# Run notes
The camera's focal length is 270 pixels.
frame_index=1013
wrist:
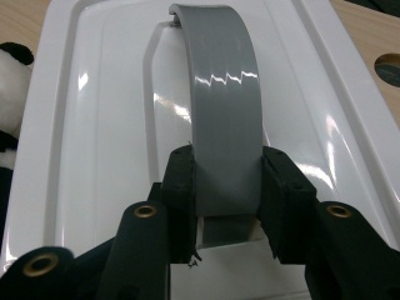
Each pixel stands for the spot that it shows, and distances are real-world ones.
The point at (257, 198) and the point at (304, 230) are 2.8 centimeters apart.
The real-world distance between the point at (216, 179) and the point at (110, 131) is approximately 12.1 centimeters.
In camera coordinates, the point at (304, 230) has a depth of 8.1 centimeters.
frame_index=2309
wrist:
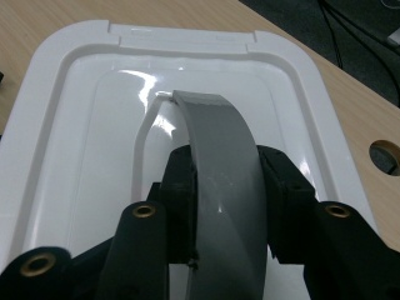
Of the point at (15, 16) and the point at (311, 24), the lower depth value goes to the point at (15, 16).
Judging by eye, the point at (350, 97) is 37.1 centimeters from the camera.
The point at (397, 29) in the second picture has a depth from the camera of 142.1 centimeters.
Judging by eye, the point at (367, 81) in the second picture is 127.3 centimeters from the camera.
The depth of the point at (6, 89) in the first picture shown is 21.2 centimeters.
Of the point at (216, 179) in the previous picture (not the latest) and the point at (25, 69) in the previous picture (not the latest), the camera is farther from the point at (25, 69) in the previous picture (not the latest).
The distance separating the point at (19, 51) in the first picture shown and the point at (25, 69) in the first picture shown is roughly 2.2 centimeters.
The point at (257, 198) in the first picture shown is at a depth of 10.7 centimeters.
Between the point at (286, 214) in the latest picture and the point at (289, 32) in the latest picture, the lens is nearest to the point at (286, 214) in the latest picture.
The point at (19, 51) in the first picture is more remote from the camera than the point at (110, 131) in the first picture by 4.7 centimeters.
